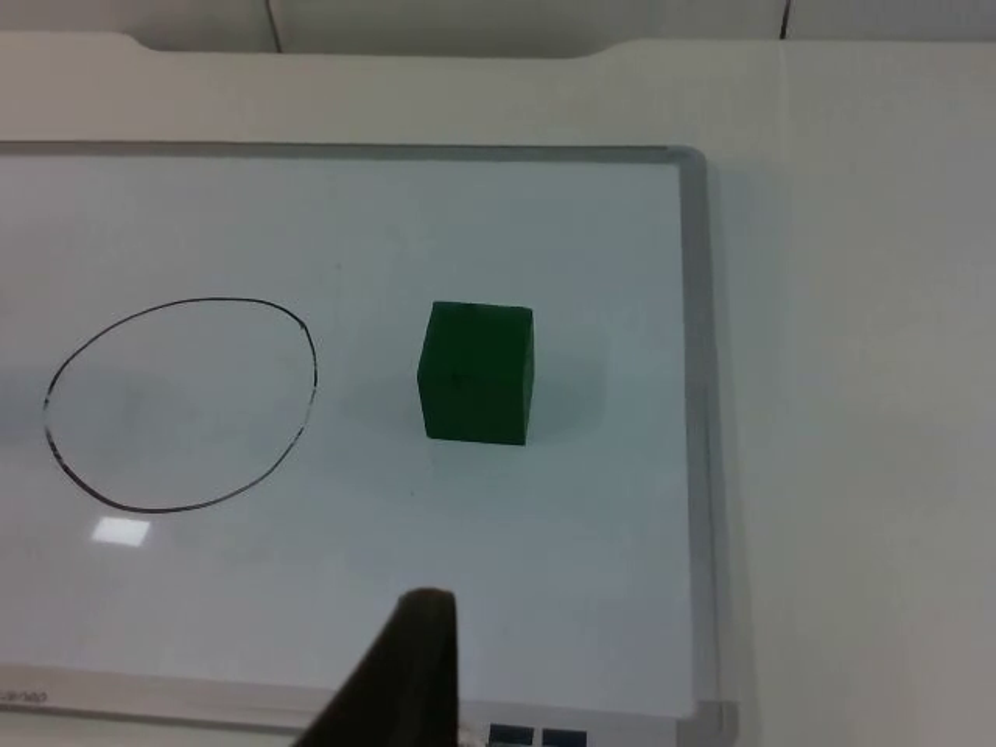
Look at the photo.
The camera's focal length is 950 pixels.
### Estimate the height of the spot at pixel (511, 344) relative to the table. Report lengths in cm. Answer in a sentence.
It's 5.5 centimetres up.

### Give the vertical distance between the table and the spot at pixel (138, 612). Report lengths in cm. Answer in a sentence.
Its height is 0.0 centimetres.

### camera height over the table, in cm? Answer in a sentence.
The camera is at 37.7 centimetres.

